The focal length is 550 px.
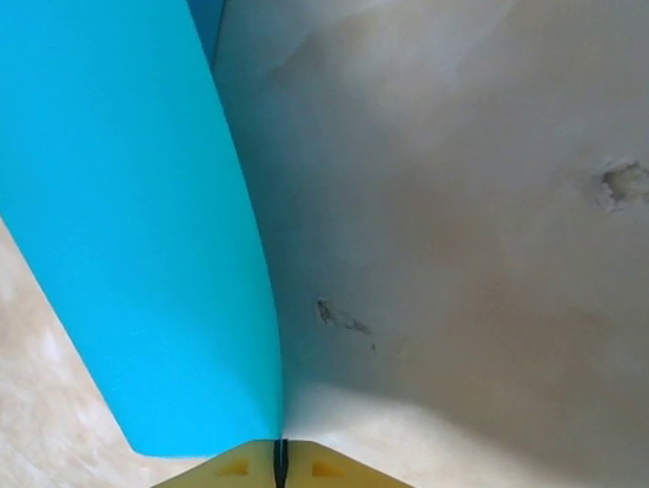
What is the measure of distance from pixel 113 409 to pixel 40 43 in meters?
0.097

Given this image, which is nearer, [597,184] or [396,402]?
[597,184]

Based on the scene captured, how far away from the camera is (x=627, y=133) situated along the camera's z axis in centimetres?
7.1

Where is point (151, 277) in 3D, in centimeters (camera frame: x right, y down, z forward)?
(-3.8, 0.7, 11.6)

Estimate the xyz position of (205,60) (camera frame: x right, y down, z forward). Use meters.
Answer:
(-0.020, -0.030, 0.089)

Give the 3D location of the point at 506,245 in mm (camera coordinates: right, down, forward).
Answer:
(27, 0, 83)

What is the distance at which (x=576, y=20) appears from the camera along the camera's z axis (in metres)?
0.069

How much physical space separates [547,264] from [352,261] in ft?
0.104

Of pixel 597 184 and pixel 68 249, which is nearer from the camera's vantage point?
pixel 597 184

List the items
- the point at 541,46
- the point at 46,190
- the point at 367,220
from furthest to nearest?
1. the point at 46,190
2. the point at 367,220
3. the point at 541,46

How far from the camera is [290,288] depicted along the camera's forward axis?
0.349 feet

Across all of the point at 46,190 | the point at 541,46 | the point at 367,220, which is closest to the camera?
the point at 541,46

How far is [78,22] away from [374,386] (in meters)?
0.087

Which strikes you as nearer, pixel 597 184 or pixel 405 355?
pixel 597 184

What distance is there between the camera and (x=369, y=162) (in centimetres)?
8.9

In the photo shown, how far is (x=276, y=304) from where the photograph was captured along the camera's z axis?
11.0 centimetres

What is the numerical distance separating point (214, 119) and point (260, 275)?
29 mm

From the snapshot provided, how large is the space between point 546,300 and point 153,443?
11.1cm

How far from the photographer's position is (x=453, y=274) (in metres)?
0.089

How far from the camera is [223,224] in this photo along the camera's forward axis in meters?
0.100

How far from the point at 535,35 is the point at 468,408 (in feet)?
0.196

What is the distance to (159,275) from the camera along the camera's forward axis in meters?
0.115

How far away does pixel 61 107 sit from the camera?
10.7 cm
